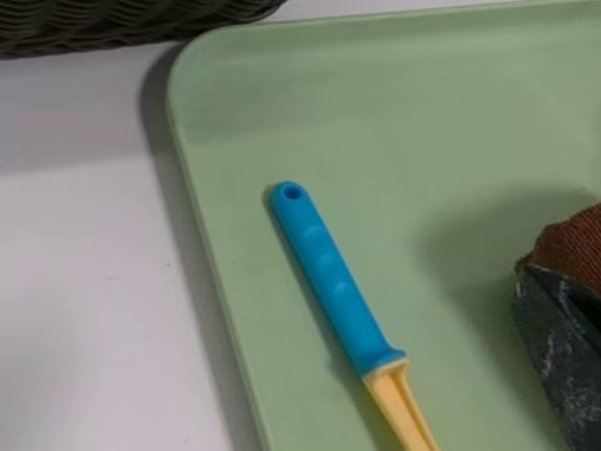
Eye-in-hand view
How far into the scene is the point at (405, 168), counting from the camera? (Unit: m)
0.32 m
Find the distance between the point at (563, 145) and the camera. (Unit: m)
0.35 m
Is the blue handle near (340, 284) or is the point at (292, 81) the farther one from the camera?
the point at (292, 81)
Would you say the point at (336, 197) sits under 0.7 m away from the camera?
yes
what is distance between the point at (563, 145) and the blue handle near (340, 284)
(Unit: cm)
13 cm
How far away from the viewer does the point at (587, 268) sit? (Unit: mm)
261 mm
